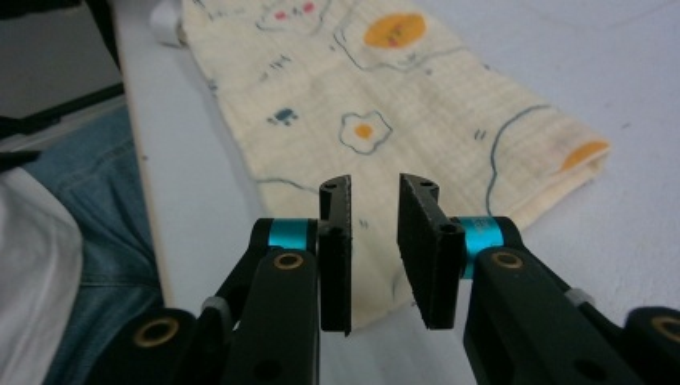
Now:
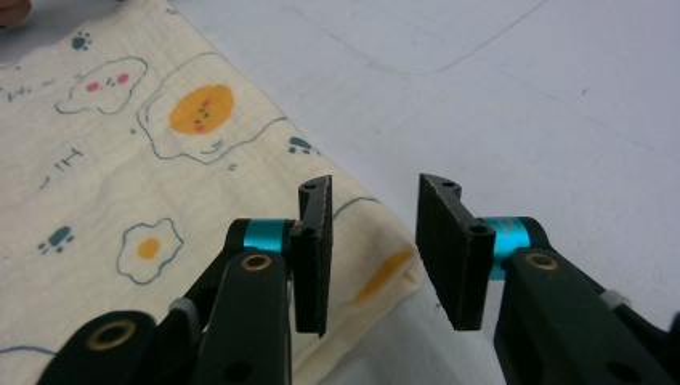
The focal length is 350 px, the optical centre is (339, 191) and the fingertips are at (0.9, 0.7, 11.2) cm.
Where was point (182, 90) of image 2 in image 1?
[371, 17]
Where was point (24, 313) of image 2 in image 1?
[272, 160]
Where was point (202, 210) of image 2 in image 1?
[405, 106]
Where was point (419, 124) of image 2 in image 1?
[595, 65]
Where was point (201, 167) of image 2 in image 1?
[399, 74]
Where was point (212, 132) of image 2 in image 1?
[406, 47]
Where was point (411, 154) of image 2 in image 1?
[590, 85]
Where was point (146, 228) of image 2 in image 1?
[358, 117]
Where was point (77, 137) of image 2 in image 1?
[282, 48]
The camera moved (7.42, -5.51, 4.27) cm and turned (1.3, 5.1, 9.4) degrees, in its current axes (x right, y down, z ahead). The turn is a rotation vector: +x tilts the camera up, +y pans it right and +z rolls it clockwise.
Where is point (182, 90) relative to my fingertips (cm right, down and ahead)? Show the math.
In image 1: (371, 17)
Lens distortion: small
Without the rotation = (371, 17) rotated by (-1.3, -5.1, -9.4) degrees = (312, 27)
Disparity in x = 312 - 182 = 130 px
Pixels from centre = 312 - 339 = -27 px
Depth = (focal length * move right - pixels from centre * move ahead) / disparity = (350 * 7.42 - (-27) * 4.27) / 130 = (2597 - (-115.29)) / 130 = 2712.29 / 130 = 20.9 cm
Right of the camera = (x - centre x) * depth / focal length = (182 - 339) * 20.9 / 350 = -9.4 cm
Down from the camera = (y - centre y) * depth / focal length = (90 - 191) * 20.9 / 350 = -6.0 cm
From the fingertips = (right, down, depth) - fingertips = (-9.4, -6.0, 20.9) - (0.9, 0.7, 11.2) = (-10.3, -6.7, 9.7) cm
If I closed now, would that point be between the fingertips? no
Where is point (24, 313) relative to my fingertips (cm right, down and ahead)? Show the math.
In image 1: (272, 160)
Lens distortion: small
Without the rotation = (272, 160) rotated by (-1.3, -5.1, -9.4) degrees = (236, 182)
Disparity in x = 236 - 24 = 212 px
Pixels from centre = 236 - 339 = -103 px
Depth = (focal length * move right - pixels from centre * move ahead) / disparity = (350 * 7.42 - (-103) * 4.27) / 212 = (2597 - (-439.81)) / 212 = 3036.81 / 212 = 14.3 cm
Right of the camera = (x - centre x) * depth / focal length = (24 - 339) * 14.3 / 350 = -12.9 cm
Down from the camera = (y - centre y) * depth / focal length = (313 - 191) * 14.3 / 350 = 5.0 cm
From the fingertips = (right, down, depth) - fingertips = (-12.9, 5.0, 14.3) - (0.9, 0.7, 11.2) = (-13.8, 4.3, 3.1) cm
If I closed now, would that point be between the fingertips? no
